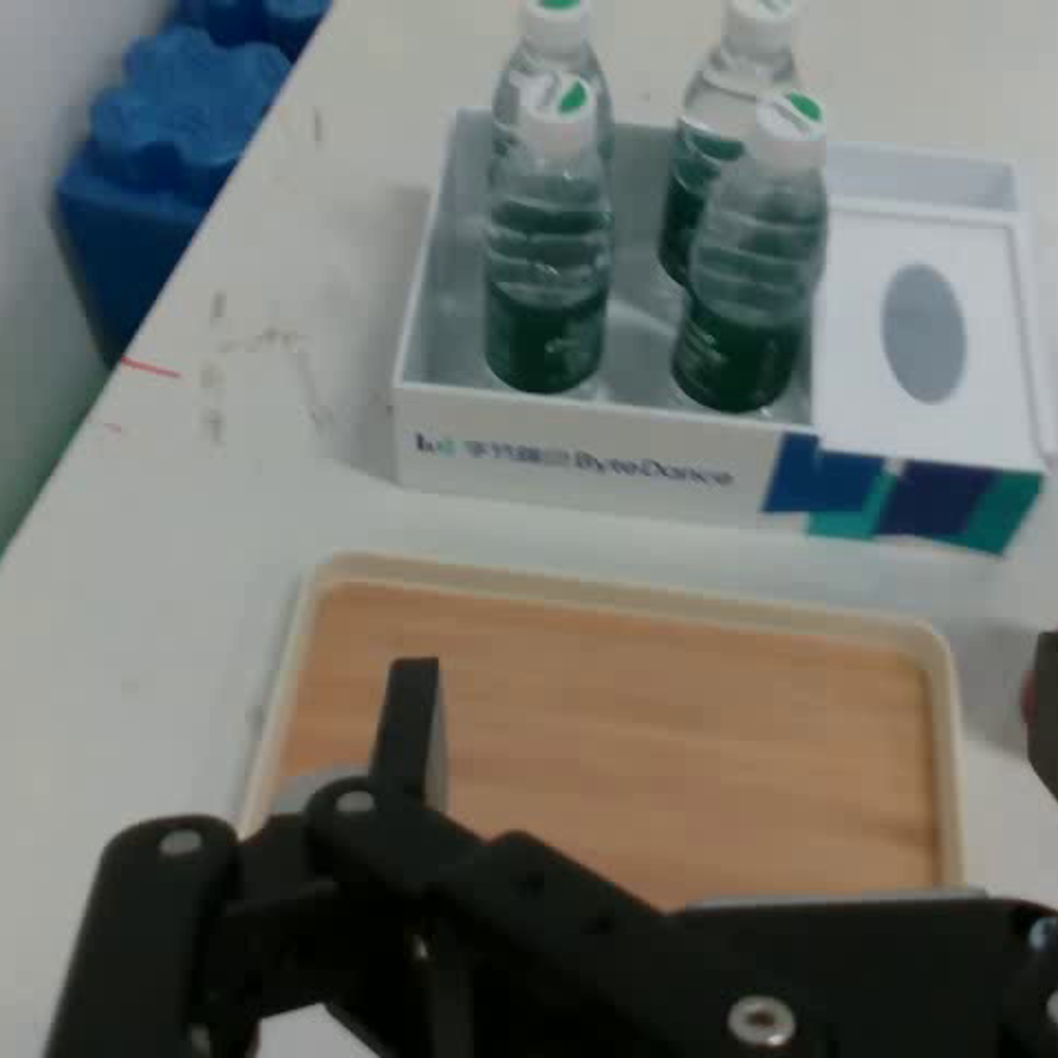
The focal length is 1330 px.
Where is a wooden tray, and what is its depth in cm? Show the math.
Location: (620, 726)
Edge pixels: (268, 701), (962, 783)
Apparent size = sqrt((962 - 268)^2 + (783 - 701)^2) = 699 px
True size: about 30.0 cm
Depth = focal length * true size / apparent size = 1330 * 30.0 / 699 = 57.1 cm
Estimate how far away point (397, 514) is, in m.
0.66
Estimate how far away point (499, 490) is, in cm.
65.8
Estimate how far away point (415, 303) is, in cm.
63.4
